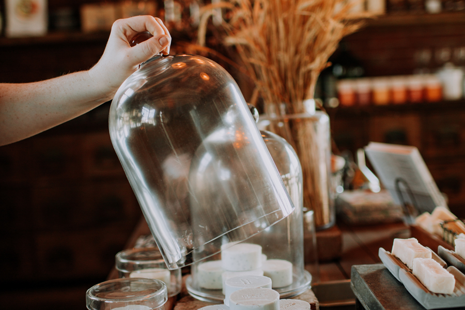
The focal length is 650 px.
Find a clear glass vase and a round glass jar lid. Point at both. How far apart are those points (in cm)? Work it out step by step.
Clear glass vase: pixel (310, 157), depth ≈ 137.0 cm
Round glass jar lid: pixel (139, 259), depth ≈ 111.3 cm
Gap across the image ≈ 37.1 cm
Depth gap = 137.0 − 111.3 = 25.7 cm
Straight-line distance = √(gap across the image² + depth gap²) = √(37.1² + 25.7²) = 45.1 cm
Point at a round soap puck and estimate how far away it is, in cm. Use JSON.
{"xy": [244, 284], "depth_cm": 93.5}
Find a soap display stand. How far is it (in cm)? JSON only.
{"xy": [282, 292], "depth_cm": 102.2}
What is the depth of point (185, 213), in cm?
84.0
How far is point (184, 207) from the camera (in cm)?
84.1
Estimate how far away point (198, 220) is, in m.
0.833
